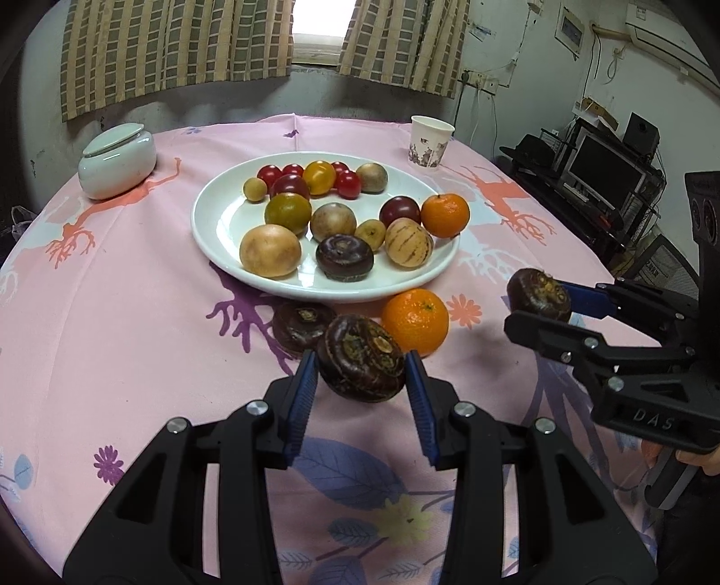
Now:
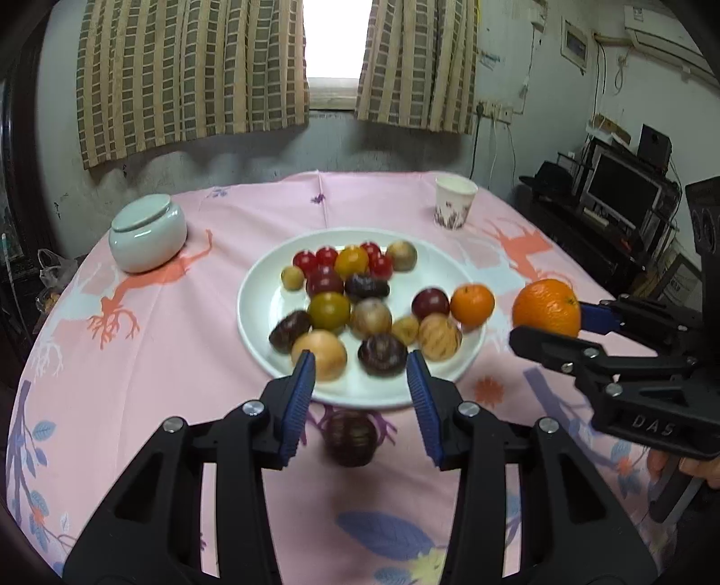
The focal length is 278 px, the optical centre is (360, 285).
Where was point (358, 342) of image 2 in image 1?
[317, 243]
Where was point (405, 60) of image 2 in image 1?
[393, 21]
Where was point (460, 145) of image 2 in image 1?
[442, 109]
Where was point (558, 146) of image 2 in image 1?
[542, 123]
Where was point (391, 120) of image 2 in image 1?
[373, 77]
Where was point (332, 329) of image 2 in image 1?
[290, 229]
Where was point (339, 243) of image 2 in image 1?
[307, 162]
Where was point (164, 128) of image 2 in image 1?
[145, 78]
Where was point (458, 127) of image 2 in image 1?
[441, 90]
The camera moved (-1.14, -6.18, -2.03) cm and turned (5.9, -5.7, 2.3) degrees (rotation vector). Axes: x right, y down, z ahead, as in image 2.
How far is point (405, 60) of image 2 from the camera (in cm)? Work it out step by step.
Match in image 1: (393, 21)
Lens distortion: too large to triangulate
Estimated depth ≈ 67.2 cm
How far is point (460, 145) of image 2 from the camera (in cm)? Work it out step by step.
Match in image 1: (442, 109)
Lens distortion: too large to triangulate
Estimated depth ≈ 104.1 cm
